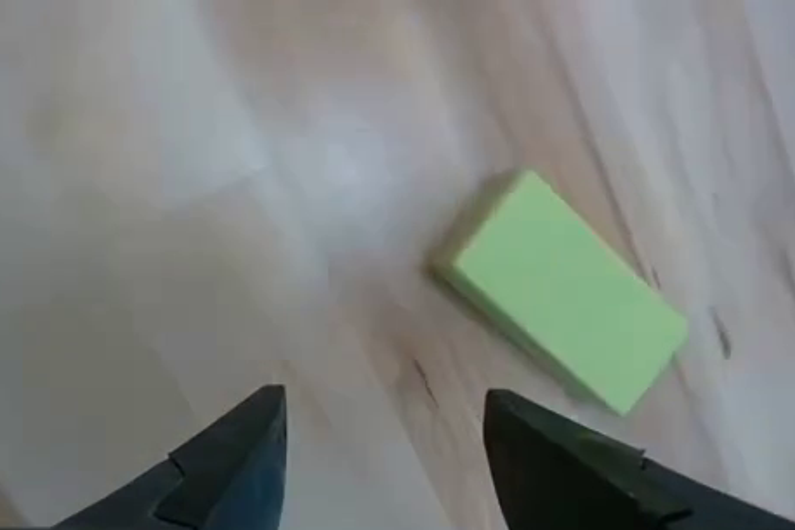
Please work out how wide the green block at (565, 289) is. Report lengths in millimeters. 33 mm.
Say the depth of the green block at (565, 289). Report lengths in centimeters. 13.6 cm.
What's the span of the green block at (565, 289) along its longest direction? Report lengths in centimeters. 6.7 cm.
